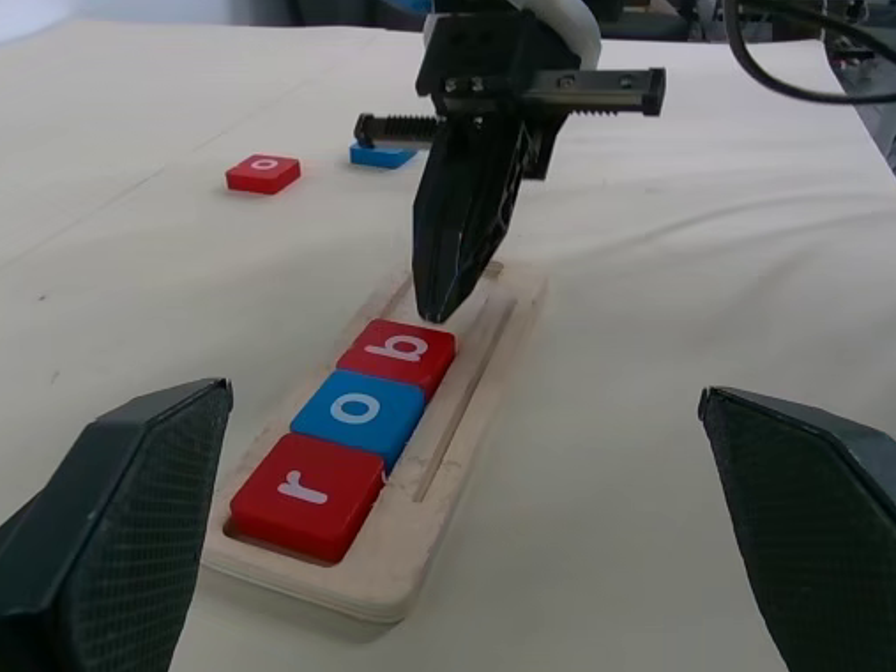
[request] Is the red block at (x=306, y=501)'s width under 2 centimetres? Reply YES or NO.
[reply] NO
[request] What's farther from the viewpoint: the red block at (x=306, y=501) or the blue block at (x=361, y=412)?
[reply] the blue block
